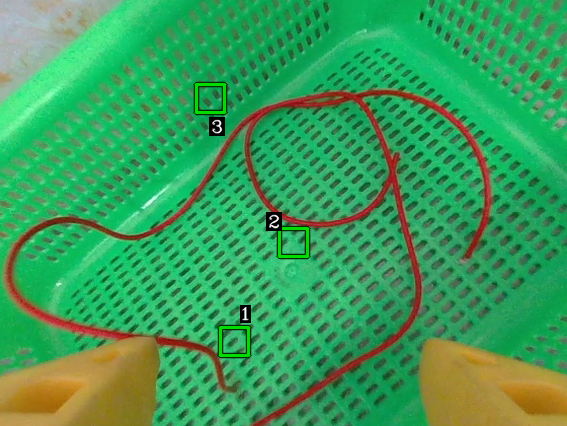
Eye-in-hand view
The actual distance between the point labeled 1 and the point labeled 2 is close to 6.7 cm.
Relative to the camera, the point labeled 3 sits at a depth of 24.2 cm.
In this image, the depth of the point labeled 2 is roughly 23.6 cm.
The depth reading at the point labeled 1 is 23.2 cm.
